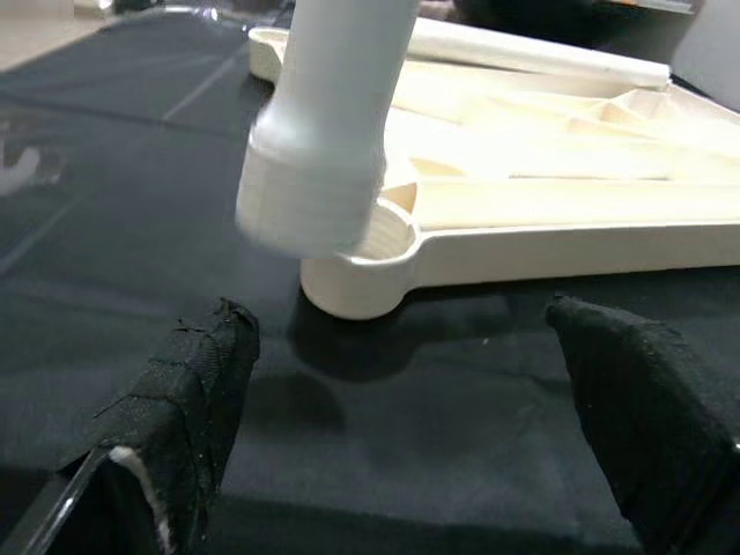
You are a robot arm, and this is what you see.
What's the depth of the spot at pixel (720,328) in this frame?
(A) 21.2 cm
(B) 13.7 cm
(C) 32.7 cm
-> (A)
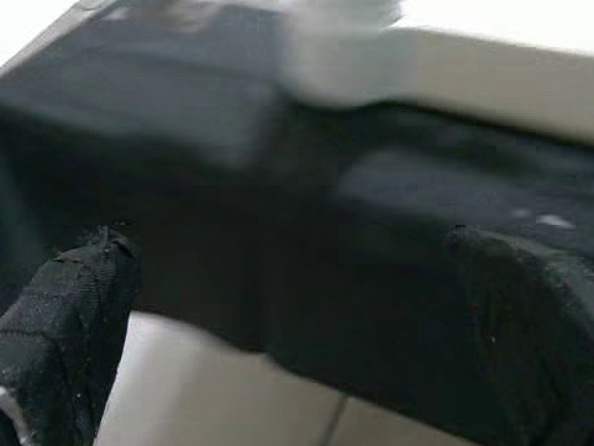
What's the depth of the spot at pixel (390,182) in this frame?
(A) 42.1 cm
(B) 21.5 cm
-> (B)
